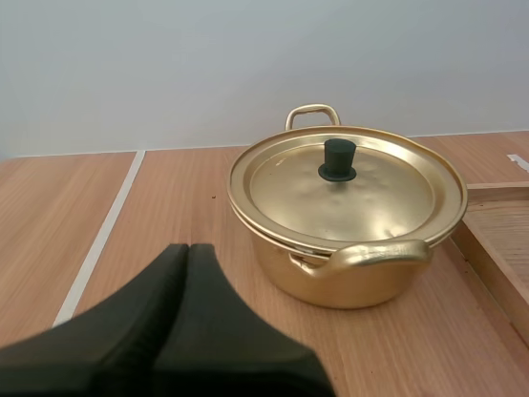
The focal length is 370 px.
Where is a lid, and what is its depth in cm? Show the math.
Pixel: (324, 189)
Edge pixels: (247, 150), (448, 233)
Size in the image = √((448 − 247)² + (233 − 150)²) = 217 px
True size ≈ 16.9 cm
Depth = focal length × true size ÷ size in the image = 370 × 16.9 ÷ 217 = 28.8 cm
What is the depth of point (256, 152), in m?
0.329
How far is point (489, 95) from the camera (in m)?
0.453
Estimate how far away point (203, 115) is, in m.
0.481
